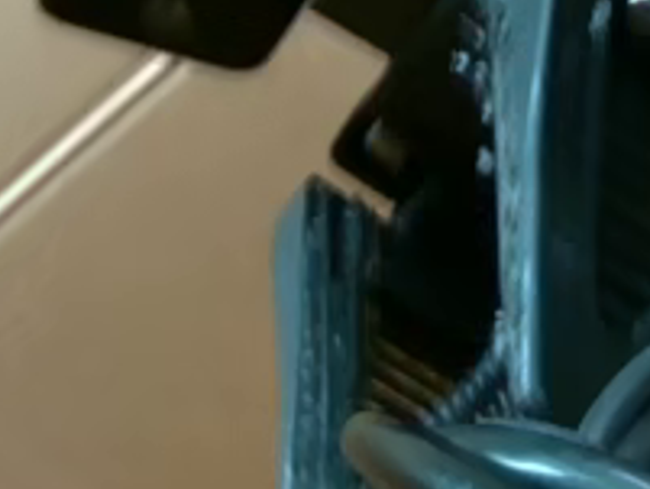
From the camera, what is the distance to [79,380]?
34.25 inches

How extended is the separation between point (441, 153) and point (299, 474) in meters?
0.069

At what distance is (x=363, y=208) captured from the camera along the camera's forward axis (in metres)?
0.213

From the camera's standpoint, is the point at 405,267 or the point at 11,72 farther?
the point at 11,72

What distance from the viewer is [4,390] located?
868 mm

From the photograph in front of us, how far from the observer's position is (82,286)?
0.851m

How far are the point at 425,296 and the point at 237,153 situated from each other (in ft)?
2.084

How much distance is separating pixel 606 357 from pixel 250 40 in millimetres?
101

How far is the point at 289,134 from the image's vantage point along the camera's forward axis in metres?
0.833

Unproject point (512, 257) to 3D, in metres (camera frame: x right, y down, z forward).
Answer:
(0.023, 0.002, 0.128)

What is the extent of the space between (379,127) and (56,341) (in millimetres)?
682

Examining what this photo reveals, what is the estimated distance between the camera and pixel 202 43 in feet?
0.655

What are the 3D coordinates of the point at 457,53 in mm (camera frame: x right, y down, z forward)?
(23, -33, 181)

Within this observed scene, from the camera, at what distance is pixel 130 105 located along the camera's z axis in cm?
81.8

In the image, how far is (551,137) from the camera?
0.130 meters

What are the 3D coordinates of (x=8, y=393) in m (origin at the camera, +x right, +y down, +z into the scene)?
(-0.227, 0.109, 0.869)

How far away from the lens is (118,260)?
0.847m

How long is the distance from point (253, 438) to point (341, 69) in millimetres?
307

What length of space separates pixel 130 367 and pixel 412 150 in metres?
0.684
